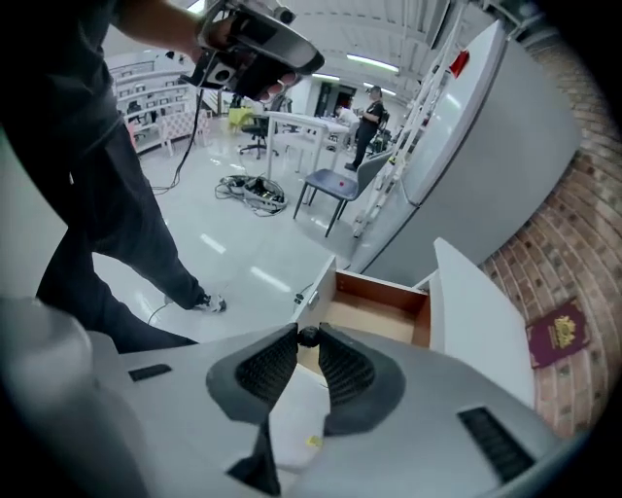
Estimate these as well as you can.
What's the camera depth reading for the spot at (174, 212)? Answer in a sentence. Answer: The z-distance from the camera to the spot at (174, 212) is 104.8 cm.
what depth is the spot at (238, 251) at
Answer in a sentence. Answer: The z-distance from the camera to the spot at (238, 251) is 98.6 cm.
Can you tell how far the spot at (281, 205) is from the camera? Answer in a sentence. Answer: The camera sees the spot at (281, 205) at a depth of 131.2 cm.
